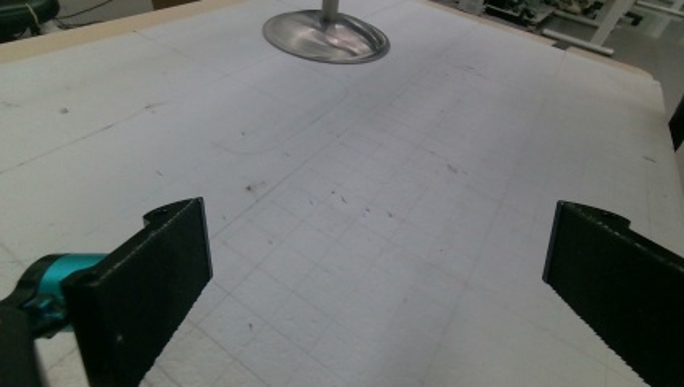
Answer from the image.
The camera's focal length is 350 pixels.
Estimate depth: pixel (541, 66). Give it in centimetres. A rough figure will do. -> About 45 cm.
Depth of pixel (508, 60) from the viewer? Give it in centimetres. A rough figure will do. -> About 45 cm.
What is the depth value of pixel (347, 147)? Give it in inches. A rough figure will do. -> About 10 in.
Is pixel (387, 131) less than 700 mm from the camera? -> Yes.
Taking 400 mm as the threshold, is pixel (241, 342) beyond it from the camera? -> No.
